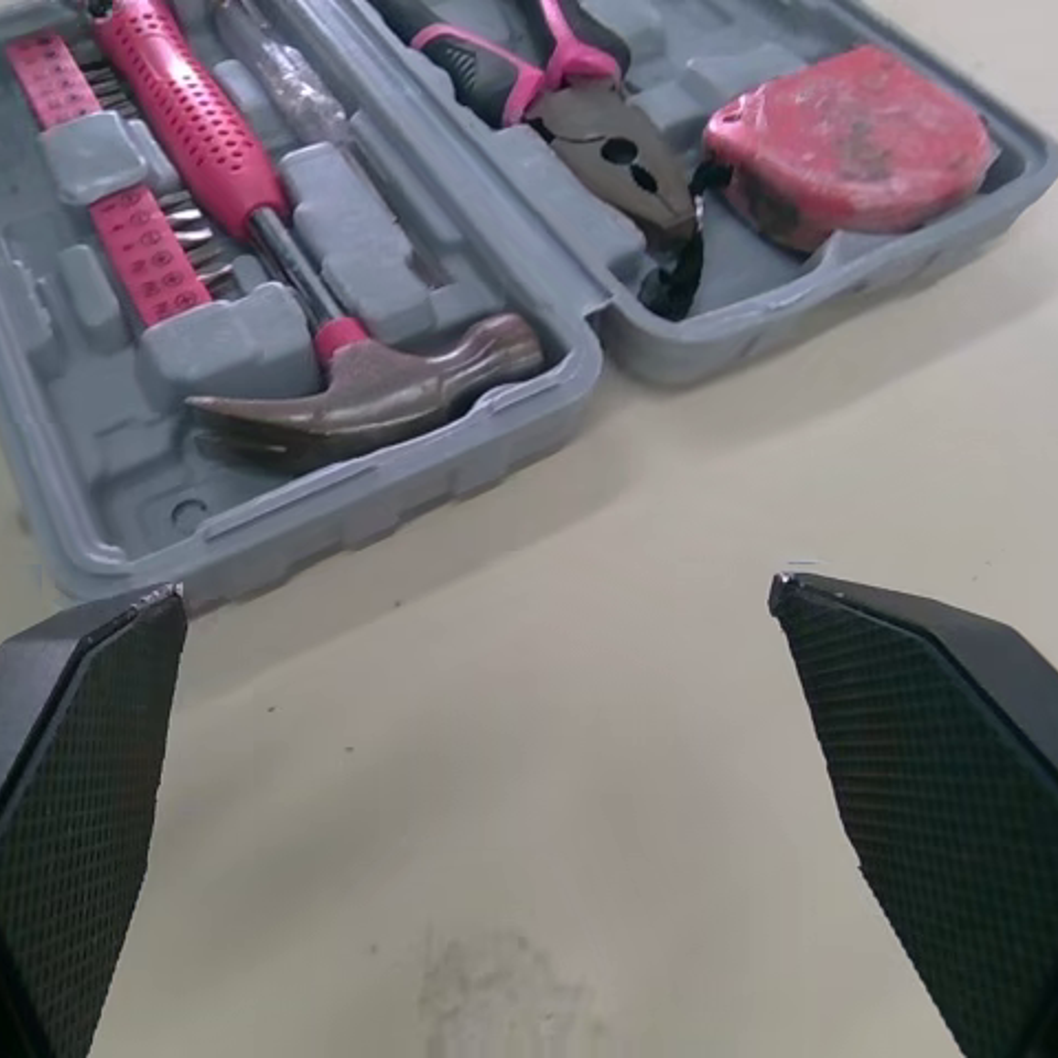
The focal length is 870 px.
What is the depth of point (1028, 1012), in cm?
6.2
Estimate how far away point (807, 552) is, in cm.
17.7
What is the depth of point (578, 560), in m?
0.177
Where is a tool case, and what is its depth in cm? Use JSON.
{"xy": [455, 225], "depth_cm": 20.9}
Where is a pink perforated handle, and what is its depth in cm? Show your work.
Position in the image: (206, 137)
Endpoints: (156, 137), (224, 95)
Span in pixels = sqrt((224 - 156)^2 + (137 - 95)^2) = 80 px
Physical span ≈ 2.2 cm
Depth = focal length * physical span / span in pixels = 870 * 2.2 / 80 = 23.9 cm
